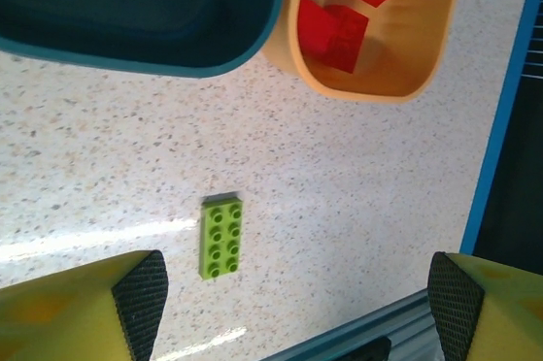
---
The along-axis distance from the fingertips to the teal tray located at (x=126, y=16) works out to 16.3 cm.
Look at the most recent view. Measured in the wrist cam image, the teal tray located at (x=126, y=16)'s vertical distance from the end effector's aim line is 3.2 cm up.
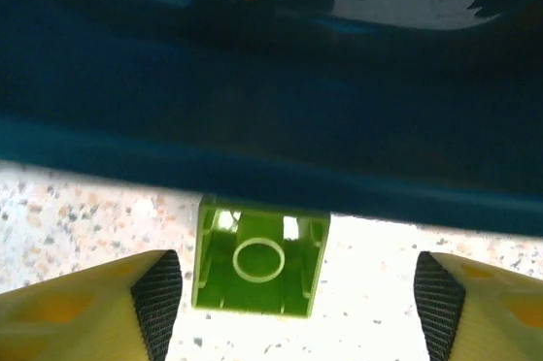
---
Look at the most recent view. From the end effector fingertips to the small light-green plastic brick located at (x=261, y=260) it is 1.1 cm.
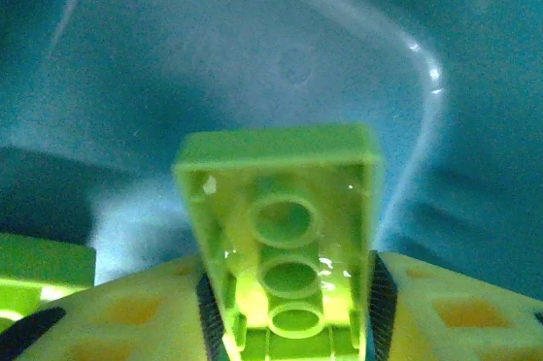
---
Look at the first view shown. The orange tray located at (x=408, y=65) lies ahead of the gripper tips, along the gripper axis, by 25.7 cm.
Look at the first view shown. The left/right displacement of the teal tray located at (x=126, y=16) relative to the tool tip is 10.3 cm to the left.
